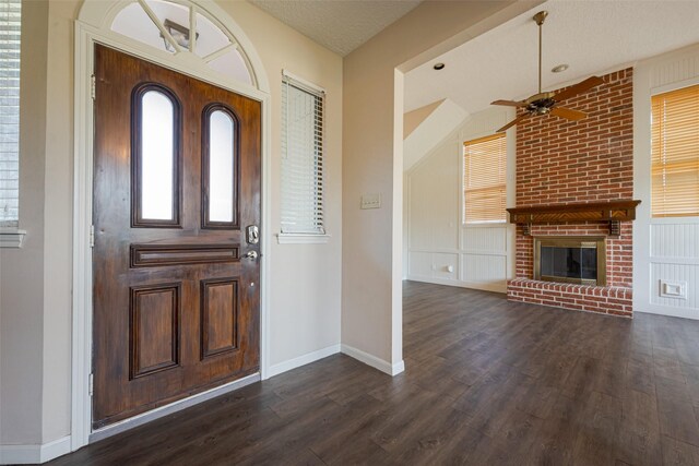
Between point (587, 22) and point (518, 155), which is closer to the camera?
point (587, 22)

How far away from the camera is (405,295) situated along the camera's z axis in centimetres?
511

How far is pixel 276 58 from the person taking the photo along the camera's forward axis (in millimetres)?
2262

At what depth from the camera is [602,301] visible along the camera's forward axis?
3965 millimetres

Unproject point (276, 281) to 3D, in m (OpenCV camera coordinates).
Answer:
(-0.60, 0.40, 2.25)

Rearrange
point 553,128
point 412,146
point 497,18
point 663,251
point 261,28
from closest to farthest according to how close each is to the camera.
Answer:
point 497,18, point 261,28, point 663,251, point 553,128, point 412,146

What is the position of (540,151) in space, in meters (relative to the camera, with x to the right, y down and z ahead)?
(3.33, -1.43, 4.77)

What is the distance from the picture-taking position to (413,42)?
2139 millimetres

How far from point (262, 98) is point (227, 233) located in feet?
3.58

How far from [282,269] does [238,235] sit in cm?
46

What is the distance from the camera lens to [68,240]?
1415mm

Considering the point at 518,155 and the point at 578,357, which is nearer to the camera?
the point at 578,357

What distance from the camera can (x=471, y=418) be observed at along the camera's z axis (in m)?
1.70

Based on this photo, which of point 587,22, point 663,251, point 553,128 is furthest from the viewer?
point 553,128

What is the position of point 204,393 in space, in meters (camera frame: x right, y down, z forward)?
(-0.99, 1.10, 1.87)

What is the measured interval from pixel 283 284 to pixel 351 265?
0.67m

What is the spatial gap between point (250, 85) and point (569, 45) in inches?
155

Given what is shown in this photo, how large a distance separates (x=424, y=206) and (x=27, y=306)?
622 centimetres

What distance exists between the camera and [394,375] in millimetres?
2225

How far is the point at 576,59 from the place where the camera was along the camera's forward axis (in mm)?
3746

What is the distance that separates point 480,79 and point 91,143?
4.80 m

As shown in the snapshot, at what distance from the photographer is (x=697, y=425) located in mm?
1610

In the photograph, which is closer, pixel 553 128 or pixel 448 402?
pixel 448 402
